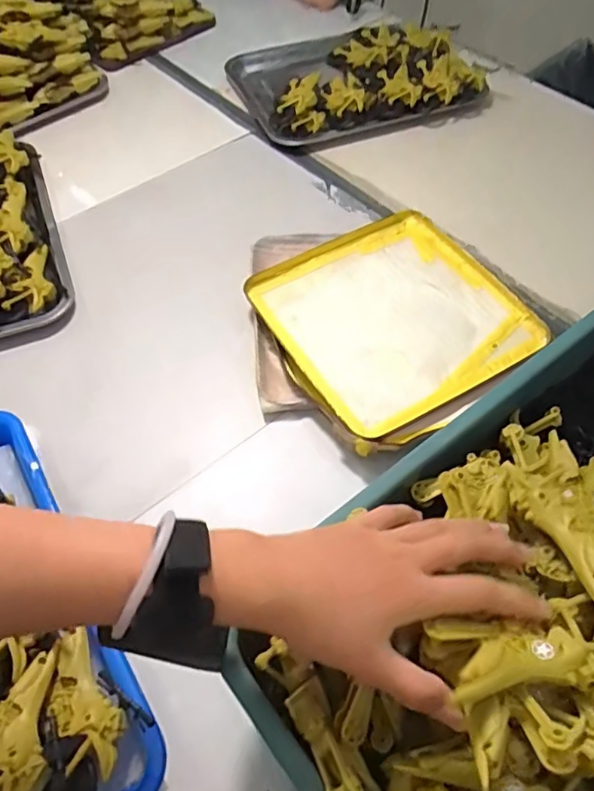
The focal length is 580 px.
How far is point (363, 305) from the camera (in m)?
0.607
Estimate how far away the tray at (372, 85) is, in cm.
89.3
